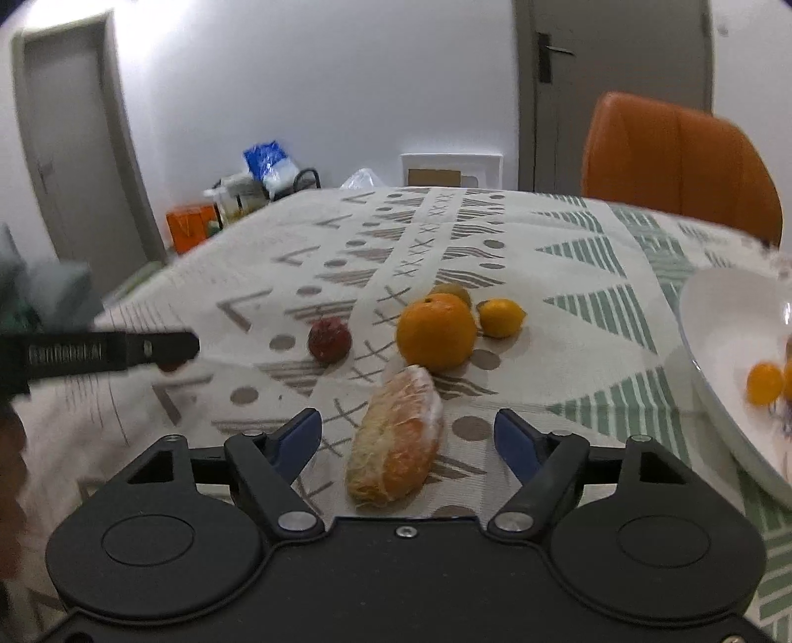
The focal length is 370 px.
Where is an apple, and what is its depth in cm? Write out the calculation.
Pixel: (329, 339)
Edges: (321, 317), (336, 363)
Size in pixels = √((336 - 321)² + (363 - 317)²) = 48 px
Real size ≈ 2.8 cm
Depth = focal length · real size / size in pixels = 370 · 2.8 / 48 = 21.6 cm
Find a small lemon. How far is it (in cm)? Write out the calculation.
Pixel: (501, 318)
Edges: (499, 298), (506, 338)
Size in pixels = √((506 - 499)² + (338 - 298)²) = 41 px
Real size ≈ 2.4 cm
Depth = focal length · real size / size in pixels = 370 · 2.4 / 41 = 21.7 cm
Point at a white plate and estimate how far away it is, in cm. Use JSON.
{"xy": [718, 346], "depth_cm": 17.1}
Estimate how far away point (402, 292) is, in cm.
25.0
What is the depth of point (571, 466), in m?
0.074
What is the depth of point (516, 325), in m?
0.209
